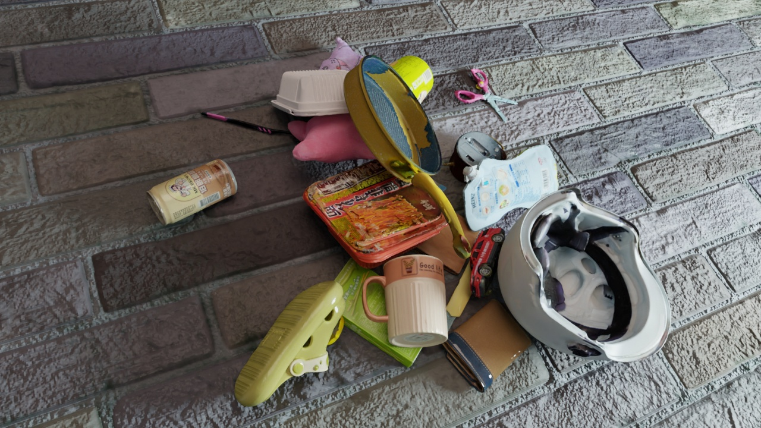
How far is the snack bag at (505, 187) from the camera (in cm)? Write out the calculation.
Endpoints: (464, 204), (556, 163)
Actual size ≈ 16.8 cm
Apparent size = sqrt((556 - 464)^2 + (204 - 163)^2) = 101 px
Focal length ≈ 550 px
Distance from the camera = focal length * actual size / apparent size = 550 * 16.8 / 101 = 91.5 cm
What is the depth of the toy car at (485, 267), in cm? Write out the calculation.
Endpoints: (494, 227), (476, 297)
Actual size ≈ 11.0 cm
Apparent size = sqrt((494 - 476)^2 + (297 - 227)^2) = 72 px
Distance from the camera = focal length * actual size / apparent size = 550 * 11.0 / 72 = 84.0 cm
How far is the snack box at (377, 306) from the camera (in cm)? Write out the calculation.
Endpoints: (346, 262), (409, 367)
Actual size ≈ 17.4 cm
Apparent size = sqrt((409 - 346)^2 + (367 - 262)^2) = 122 px
Distance from the camera = focal length * actual size / apparent size = 550 * 17.4 / 122 = 78.4 cm
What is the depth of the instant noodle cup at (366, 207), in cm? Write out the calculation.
Endpoints: (343, 171), (406, 250)
Actual size ≈ 15.0 cm
Apparent size = sqrt((406 - 343)^2 + (250 - 171)^2) = 101 px
Distance from the camera = focal length * actual size / apparent size = 550 * 15.0 / 101 = 81.7 cm
